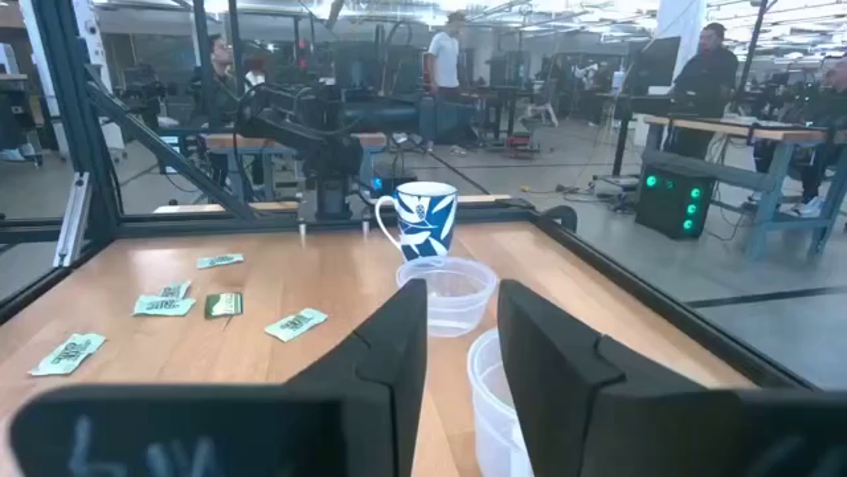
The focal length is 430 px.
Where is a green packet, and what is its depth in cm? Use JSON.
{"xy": [225, 305], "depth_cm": 49.1}
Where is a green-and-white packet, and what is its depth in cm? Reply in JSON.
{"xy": [62, 359], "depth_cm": 39.0}
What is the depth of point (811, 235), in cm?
325.2
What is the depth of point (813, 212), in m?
2.970
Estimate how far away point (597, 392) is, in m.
0.061
